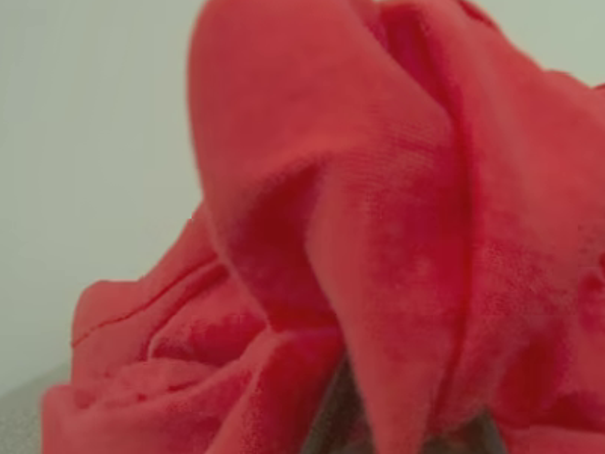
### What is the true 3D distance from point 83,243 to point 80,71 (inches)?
3.7 in.

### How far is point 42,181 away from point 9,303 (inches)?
2.9 in.

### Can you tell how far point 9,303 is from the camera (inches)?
17.2 in.

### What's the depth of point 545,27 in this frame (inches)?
18.0 in.

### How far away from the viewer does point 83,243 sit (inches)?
17.1 in.

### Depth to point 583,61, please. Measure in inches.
18.6 in.

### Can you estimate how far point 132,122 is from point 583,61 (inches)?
11.0 in.

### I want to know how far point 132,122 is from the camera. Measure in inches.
16.4 in.

